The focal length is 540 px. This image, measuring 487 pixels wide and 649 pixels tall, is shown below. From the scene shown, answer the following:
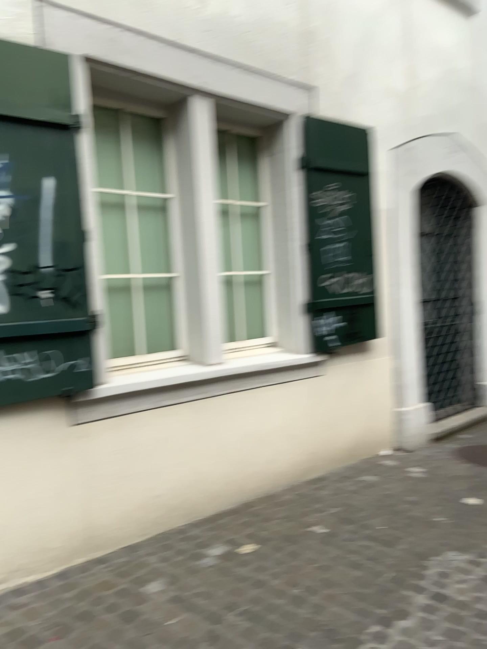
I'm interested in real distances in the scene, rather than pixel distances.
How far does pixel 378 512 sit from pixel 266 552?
86 cm

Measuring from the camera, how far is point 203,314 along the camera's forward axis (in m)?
3.36

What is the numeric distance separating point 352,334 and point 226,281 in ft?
3.45

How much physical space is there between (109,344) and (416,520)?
6.89 feet

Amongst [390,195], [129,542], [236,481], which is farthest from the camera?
[390,195]

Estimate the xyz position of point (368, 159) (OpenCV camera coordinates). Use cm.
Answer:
(100, -126, 432)

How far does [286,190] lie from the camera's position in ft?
12.6

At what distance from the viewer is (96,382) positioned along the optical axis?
2795 mm

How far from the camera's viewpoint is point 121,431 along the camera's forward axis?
9.61 ft

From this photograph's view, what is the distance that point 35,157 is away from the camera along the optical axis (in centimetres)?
254

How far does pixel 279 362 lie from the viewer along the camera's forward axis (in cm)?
374

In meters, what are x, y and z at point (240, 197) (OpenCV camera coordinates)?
(-0.01, -0.87, 3.94)

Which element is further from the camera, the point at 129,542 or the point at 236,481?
the point at 236,481

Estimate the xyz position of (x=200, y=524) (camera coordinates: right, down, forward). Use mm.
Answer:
(-243, 1200, 3137)

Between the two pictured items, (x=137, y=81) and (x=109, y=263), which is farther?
(x=109, y=263)

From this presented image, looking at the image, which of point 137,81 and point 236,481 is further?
point 236,481

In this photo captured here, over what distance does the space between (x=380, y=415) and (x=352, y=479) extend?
82cm

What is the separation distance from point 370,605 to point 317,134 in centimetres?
299

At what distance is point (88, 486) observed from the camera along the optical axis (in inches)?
110

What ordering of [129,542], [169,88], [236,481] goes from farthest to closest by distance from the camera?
[236,481] > [169,88] > [129,542]

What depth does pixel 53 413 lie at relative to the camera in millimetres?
2674

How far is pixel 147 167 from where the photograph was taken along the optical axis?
340 centimetres

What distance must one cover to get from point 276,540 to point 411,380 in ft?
7.62
